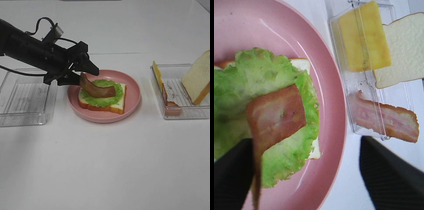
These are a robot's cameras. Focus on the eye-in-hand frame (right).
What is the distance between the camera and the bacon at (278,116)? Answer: 17.8 centimeters.
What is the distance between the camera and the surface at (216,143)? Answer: 14.3 centimeters.
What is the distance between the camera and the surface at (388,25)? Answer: 35.4 centimeters.
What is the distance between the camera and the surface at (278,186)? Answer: 21.2 centimeters.
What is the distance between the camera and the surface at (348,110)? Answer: 33.1 centimeters.
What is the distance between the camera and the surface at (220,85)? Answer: 15.1 centimeters.
